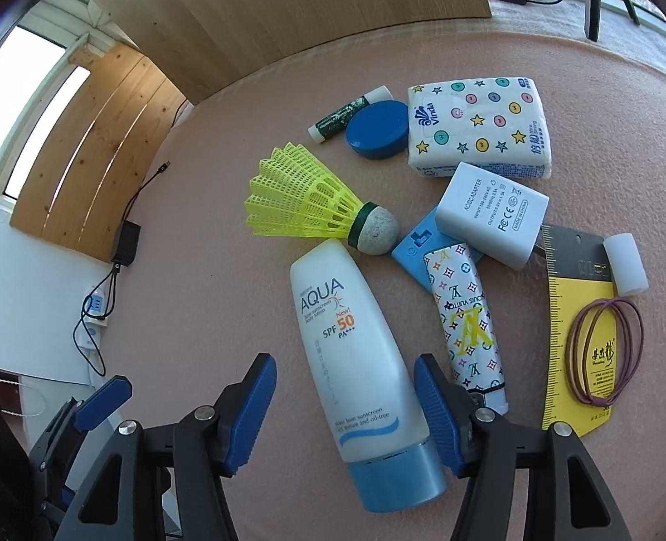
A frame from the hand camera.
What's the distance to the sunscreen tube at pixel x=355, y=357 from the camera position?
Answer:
116 millimetres
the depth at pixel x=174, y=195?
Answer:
341 millimetres
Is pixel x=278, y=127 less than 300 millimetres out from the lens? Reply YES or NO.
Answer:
YES
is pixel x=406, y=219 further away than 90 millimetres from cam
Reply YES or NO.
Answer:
YES
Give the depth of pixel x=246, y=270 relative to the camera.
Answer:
211 millimetres
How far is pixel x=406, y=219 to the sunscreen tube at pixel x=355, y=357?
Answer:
84 millimetres
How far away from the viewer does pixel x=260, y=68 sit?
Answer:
347 millimetres
